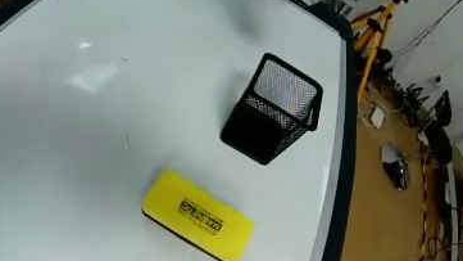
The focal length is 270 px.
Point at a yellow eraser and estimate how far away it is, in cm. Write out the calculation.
Pixel: (176, 203)
Edge pixels: (152, 187), (245, 246)
Size in the image = sqrt((245 - 152)^2 + (246 - 187)^2) = 110 px
Real size ≈ 10.8 cm
Distance from the camera = focal length * real size / size in the image = 270 * 10.8 / 110 = 26.5 cm
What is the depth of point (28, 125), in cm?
27.3
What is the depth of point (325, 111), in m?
0.41
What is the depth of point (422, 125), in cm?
206.0
